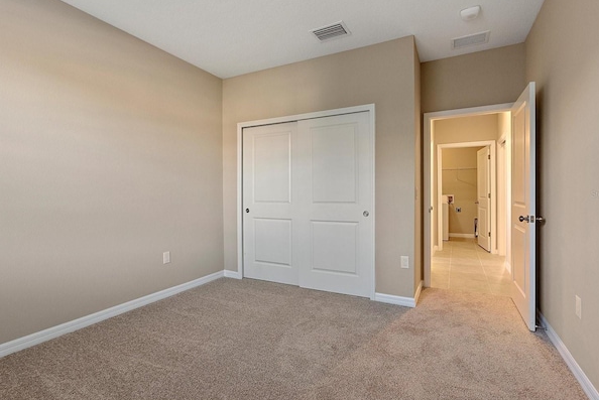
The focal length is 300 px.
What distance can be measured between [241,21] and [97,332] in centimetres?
290

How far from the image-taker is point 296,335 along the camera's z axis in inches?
94.2

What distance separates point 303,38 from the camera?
2995mm

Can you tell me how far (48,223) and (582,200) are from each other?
3663mm

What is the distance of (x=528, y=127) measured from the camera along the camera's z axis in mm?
2376

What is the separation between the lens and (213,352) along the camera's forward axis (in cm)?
216

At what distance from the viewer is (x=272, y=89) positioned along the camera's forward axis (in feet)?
12.3

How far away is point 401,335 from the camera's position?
7.76ft

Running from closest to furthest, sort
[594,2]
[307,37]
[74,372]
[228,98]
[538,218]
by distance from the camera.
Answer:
[594,2] → [74,372] → [538,218] → [307,37] → [228,98]

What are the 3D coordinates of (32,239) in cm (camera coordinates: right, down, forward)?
(-198, 29, 231)

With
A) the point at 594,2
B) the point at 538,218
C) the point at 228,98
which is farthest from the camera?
the point at 228,98

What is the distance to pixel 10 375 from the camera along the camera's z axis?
6.34 feet

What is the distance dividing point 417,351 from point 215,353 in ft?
4.64

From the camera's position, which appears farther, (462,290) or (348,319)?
(462,290)

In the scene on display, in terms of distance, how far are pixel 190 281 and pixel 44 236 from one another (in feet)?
5.19

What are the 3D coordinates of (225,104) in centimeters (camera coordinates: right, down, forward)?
(-100, -130, 409)

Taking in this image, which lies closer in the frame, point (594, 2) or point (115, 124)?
point (594, 2)

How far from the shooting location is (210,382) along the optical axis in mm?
1819

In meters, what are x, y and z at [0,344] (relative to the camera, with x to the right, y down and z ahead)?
(-2.05, 0.99, 2.14)

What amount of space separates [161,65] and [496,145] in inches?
207

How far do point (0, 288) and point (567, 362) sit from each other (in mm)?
3801

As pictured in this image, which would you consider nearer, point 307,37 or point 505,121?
point 307,37

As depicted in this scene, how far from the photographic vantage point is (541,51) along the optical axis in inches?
98.7
